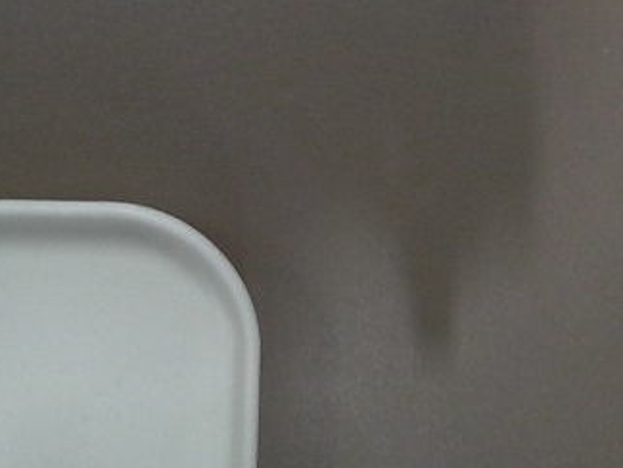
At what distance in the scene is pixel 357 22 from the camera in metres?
0.200

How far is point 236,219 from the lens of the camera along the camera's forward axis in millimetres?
208

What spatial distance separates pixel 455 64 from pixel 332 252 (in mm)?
52

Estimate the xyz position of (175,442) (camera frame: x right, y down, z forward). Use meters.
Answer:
(-0.033, 0.050, 0.213)

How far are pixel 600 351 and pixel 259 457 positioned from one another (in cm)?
8.8

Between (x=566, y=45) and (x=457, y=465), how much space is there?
106 mm

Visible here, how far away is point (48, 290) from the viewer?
0.203 metres

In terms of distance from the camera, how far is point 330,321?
215mm

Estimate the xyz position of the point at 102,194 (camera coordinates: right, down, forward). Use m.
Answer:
(-0.049, -0.009, 0.204)

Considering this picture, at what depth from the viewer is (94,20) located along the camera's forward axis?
195 mm

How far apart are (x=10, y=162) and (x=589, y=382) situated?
0.150m

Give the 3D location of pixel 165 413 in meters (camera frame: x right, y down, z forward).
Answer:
(-0.035, 0.043, 0.212)

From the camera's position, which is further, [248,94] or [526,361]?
[526,361]

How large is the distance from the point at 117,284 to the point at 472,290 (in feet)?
0.278

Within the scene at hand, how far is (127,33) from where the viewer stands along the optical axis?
19.6 centimetres

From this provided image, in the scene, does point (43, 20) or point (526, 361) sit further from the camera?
point (526, 361)

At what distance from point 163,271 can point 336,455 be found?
64mm

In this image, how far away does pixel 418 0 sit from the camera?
0.658 feet

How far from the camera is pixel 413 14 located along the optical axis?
0.201 m

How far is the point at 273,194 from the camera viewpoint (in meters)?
0.207
